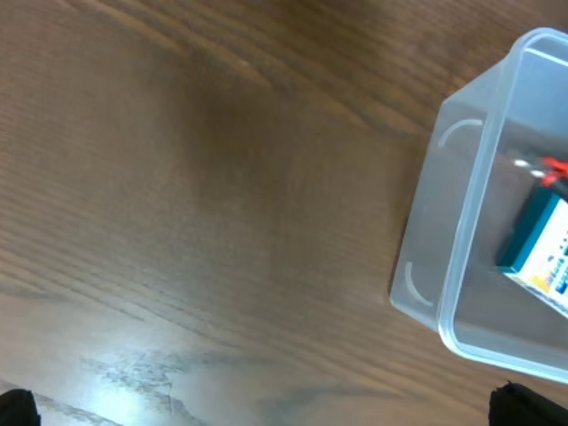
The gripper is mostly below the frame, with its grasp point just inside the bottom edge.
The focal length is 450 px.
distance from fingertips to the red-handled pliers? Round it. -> 14 in.
